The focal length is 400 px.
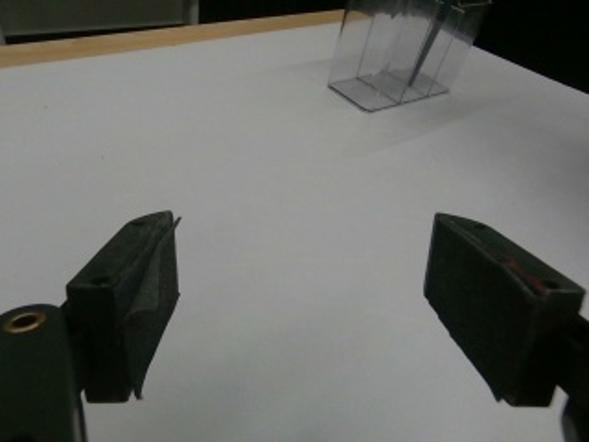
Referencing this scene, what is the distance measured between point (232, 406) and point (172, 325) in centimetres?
4.5

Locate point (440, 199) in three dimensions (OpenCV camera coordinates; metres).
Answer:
(0.102, -0.015, 0.288)

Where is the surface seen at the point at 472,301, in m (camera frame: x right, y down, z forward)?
(0.036, 0.017, 0.085)

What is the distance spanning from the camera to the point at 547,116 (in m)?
0.429

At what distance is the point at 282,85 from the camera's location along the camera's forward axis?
377 millimetres

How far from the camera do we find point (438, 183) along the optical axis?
0.304 metres

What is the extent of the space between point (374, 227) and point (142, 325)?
0.195 m

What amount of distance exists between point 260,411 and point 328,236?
0.111 meters

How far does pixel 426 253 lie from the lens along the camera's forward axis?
24.6 centimetres

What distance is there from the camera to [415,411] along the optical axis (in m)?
0.172

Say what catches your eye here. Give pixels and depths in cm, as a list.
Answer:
- organiser (402, 63): 34.8 cm

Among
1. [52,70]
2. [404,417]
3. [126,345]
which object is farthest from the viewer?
[52,70]

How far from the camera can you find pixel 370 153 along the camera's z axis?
316mm

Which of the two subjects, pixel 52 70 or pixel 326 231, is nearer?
pixel 326 231

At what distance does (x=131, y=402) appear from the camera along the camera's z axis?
0.150 m

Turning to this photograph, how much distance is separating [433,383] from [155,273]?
0.492ft

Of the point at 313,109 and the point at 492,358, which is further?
the point at 313,109

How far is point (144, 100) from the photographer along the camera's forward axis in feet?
1.028
